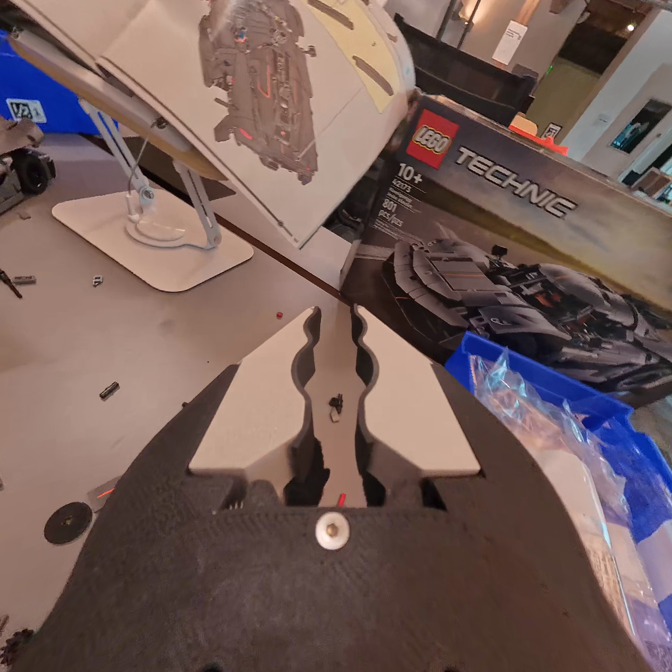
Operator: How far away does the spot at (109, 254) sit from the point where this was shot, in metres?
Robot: approximately 0.355 metres
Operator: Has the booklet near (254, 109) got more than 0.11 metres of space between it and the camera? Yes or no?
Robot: yes
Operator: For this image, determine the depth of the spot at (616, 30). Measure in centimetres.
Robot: approximately 469.9 centimetres
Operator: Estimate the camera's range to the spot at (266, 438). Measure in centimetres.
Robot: approximately 7.0 centimetres
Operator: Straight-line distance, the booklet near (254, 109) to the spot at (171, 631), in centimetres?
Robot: approximately 30.7 centimetres
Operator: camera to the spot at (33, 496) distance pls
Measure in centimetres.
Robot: approximately 19.6 centimetres
